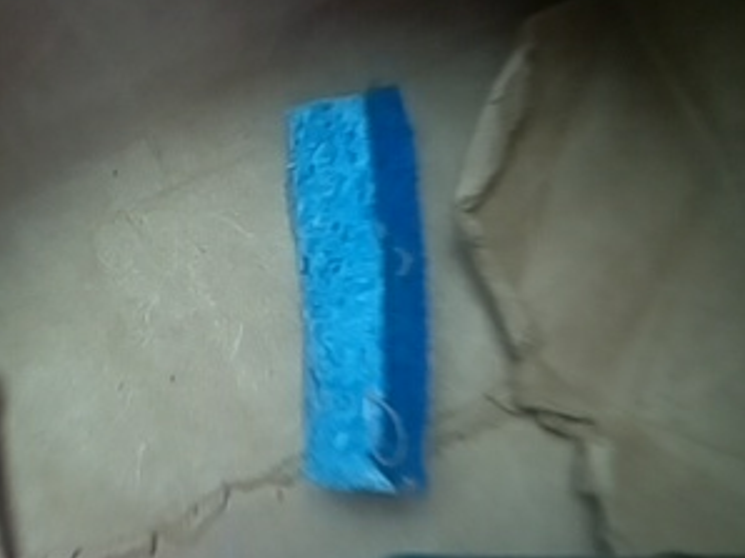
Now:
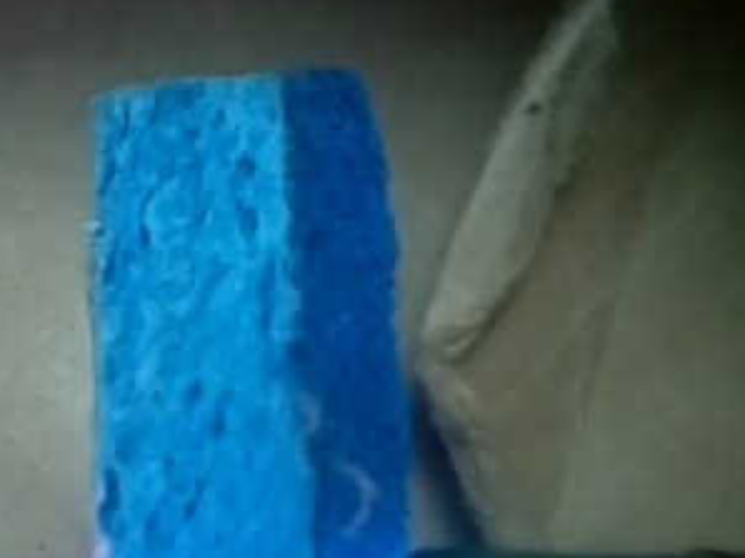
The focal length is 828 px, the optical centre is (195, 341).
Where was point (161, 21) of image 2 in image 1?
[318, 55]
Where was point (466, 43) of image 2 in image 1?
[473, 52]
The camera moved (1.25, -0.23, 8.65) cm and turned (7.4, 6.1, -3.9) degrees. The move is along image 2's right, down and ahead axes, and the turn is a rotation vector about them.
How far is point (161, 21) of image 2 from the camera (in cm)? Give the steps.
Same point in image 1: (318, 55)
Lens distortion: small
Without the rotation = (318, 55) rotated by (-7.4, -6.1, 3.9) degrees = (241, 178)
Parallax in y = 178 - 21 = 157 px
Pixels from centre = 178 - 341 = -163 px
Depth = (focal length × move down - pixels from centre × move ahead) / parallax = (828 × (-0.23) - (-163) × 8.65) / 157 = (-190.44 - (-1409.95)) / 157 = 1219.51 / 157 = 7.8 cm
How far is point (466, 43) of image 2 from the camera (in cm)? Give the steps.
Same point in image 1: (473, 52)
Lens distortion: small
Without the rotation = (473, 52) rotated by (-7.4, -6.1, 3.9) degrees = (385, 189)
Parallax in y = 189 - 43 = 146 px
Pixels from centre = 189 - 341 = -152 px
Depth = (focal length × move down - pixels from centre × move ahead) / parallax = (828 × (-0.23) - (-152) × 8.65) / 146 = (-190.44 - (-1314.8)) / 146 = 1124.36 / 146 = 7.7 cm
